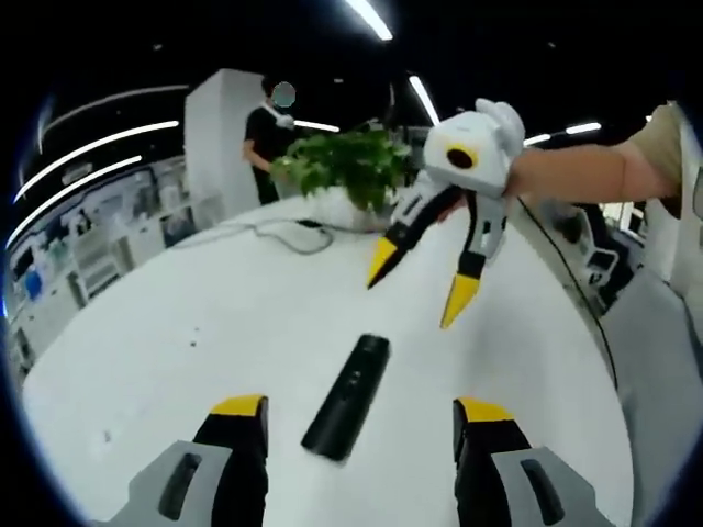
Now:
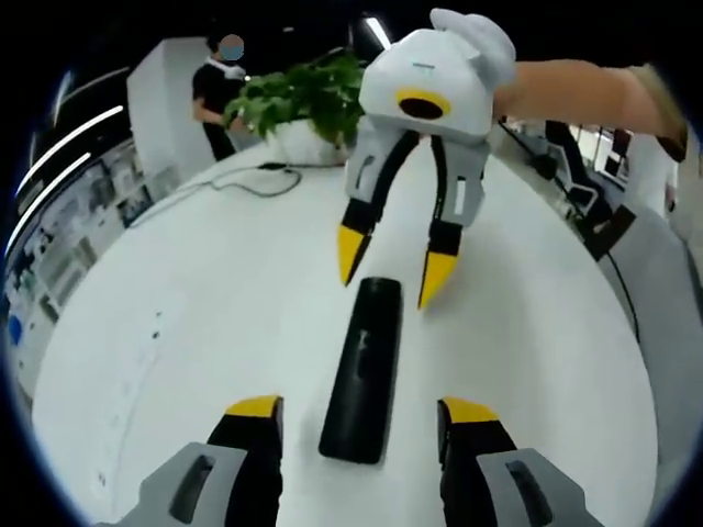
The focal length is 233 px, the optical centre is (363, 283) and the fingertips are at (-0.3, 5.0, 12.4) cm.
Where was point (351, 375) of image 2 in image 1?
[338, 399]
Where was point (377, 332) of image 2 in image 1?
[365, 372]
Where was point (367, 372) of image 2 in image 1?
[350, 399]
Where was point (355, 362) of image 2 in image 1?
[343, 391]
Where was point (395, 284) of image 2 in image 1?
[385, 342]
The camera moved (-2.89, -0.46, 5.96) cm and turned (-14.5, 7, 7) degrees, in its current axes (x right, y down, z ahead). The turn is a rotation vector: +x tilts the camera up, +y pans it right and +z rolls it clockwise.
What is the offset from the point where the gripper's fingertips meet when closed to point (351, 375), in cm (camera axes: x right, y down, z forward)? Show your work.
Same point in image 1: (338, 399)
Lens distortion: too large to triangulate
Estimated depth ≈ 14.7 cm
Right of the camera ≈ -0.8 cm
Down from the camera ≈ 6.2 cm
From the fingertips = (right, down, depth) - fingertips = (-0.8, 6.2, 14.7) - (-0.3, 5.0, 12.4) = (-0.5, 1.2, 2.3) cm
Would the fingertips close on that exact spot? no
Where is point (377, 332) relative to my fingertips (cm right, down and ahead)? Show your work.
Same point in image 1: (365, 372)
Lens distortion: small
With the camera's turn undone = (365, 372) rotated by (14.5, -7, -7) degrees = (344, 310)
Shift in x = 344 - 377 = -33 px
Pixels from centre = 344 - 363 = -19 px
Depth = (focal length × move right - pixels from centre × move ahead) / shift = (233 × (-2.89) - (-19) × 5.96) / (-33) = (-673.37 - (-113.24)) / (-33) = -560.13 / (-33) = 17.0 cm
Right of the camera = (x - centre x) × depth / focal length = (377 - 363) × 17.0 / 233 = 1.0 cm
Down from the camera = (y - centre y) × depth / focal length = (332 - 283) × 17.0 / 233 = 3.6 cm
From the fingertips = (right, down, depth) - fingertips = (1.0, 3.6, 17.0) - (-0.3, 5.0, 12.4) = (1.3, -1.4, 4.6) cm
Would the fingertips close on that exact spot? no
